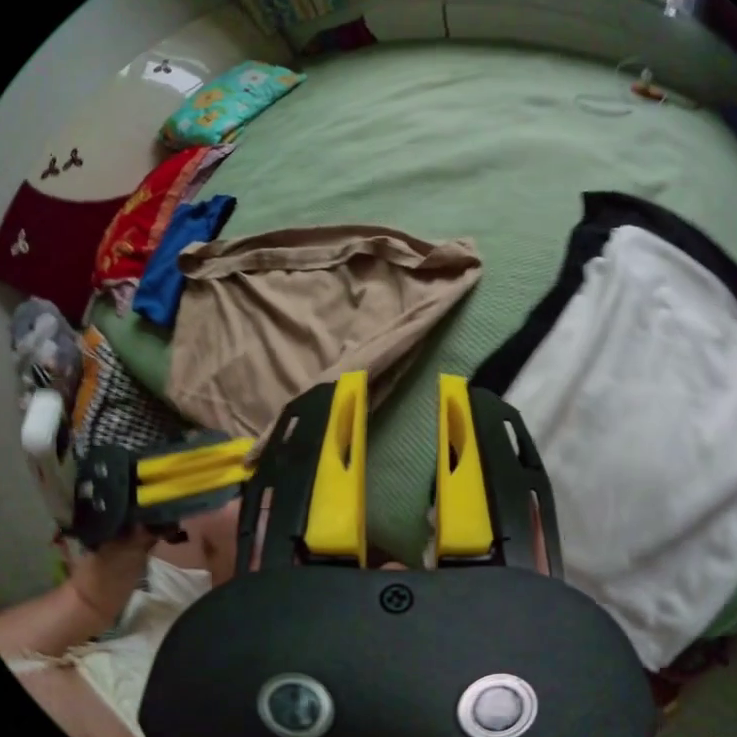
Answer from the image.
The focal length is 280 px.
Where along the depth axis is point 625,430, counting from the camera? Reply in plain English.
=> Seen from the camera, point 625,430 lies at a depth of 117 millimetres.
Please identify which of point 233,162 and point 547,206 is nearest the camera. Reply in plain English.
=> In the depth comparison of point 233,162 and point 547,206, the closer one is point 547,206.
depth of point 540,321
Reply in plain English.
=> From the look of it, point 540,321 is 192 millimetres from the camera.
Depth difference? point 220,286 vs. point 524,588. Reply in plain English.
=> Point 220,286 is farther from the camera than point 524,588 by 436 millimetres.
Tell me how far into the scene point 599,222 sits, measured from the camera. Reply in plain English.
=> The distance between the lens and point 599,222 is 193 millimetres.
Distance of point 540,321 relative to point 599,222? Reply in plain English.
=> The Euclidean distance from point 599,222 to point 540,321 measures 140 millimetres.
